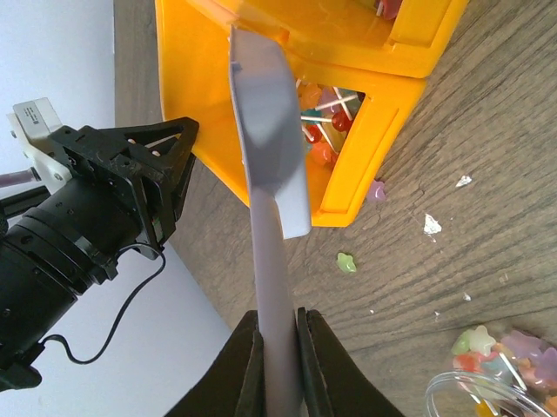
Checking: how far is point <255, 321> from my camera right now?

About 8.4 centimetres

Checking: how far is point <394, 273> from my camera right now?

About 28.5 centimetres

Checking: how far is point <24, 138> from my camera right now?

About 23.0 centimetres

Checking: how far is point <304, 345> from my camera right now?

About 7.4 centimetres

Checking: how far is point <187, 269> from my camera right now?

About 73.0 centimetres

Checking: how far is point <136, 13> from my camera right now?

About 40.7 centimetres

